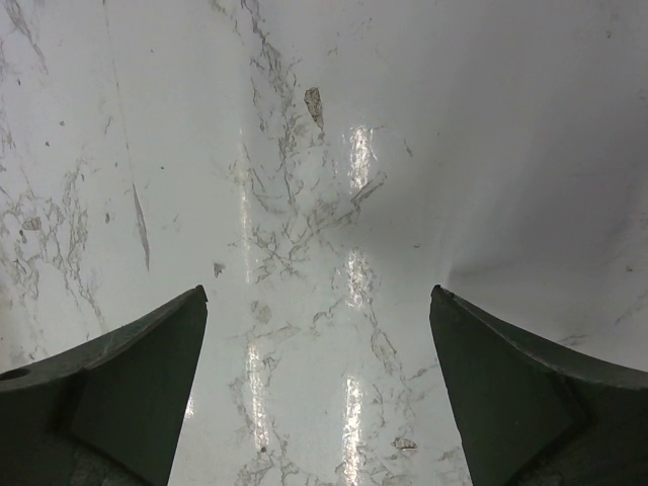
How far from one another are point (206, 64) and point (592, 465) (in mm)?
183

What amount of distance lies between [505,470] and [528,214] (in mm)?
81

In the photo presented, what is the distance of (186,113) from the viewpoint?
0.606 feet

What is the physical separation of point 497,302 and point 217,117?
0.141m

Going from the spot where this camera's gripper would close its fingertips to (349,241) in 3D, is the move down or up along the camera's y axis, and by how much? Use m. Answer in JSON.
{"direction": "up", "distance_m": 0.022}

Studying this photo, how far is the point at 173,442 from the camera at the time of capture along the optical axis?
118 mm

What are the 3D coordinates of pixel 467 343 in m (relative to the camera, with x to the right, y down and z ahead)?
(0.041, 0.028, 0.112)

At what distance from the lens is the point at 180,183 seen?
0.659ft

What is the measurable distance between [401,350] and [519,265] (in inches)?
2.49

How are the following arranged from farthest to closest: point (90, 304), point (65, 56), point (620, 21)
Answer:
1. point (90, 304)
2. point (65, 56)
3. point (620, 21)

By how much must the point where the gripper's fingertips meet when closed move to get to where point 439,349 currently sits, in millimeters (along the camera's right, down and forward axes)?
(43, 17, -10)

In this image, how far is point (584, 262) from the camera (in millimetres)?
131

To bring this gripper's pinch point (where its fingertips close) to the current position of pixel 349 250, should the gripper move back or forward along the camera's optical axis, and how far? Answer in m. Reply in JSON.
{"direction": "forward", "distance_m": 0.021}

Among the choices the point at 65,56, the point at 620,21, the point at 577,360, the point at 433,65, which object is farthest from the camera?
the point at 65,56

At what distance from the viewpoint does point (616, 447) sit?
0.058 metres

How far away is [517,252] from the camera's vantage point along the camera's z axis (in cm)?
14.0

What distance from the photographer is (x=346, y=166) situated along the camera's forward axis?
6.21 inches

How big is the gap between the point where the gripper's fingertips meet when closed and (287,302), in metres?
0.049

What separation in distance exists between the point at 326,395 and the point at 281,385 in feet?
0.089

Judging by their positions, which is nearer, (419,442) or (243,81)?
(243,81)

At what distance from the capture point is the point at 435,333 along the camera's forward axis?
0.469 ft

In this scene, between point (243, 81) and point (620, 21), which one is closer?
point (620, 21)

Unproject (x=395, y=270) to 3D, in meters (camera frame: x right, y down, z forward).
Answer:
(0.030, 0.011, 0.163)

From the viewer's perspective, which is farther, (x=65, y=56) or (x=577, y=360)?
(x=65, y=56)

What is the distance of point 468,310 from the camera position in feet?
0.385

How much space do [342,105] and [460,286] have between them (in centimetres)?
8.3

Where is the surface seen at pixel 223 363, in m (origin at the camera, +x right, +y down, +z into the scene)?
(-0.058, 0.071, 0.233)
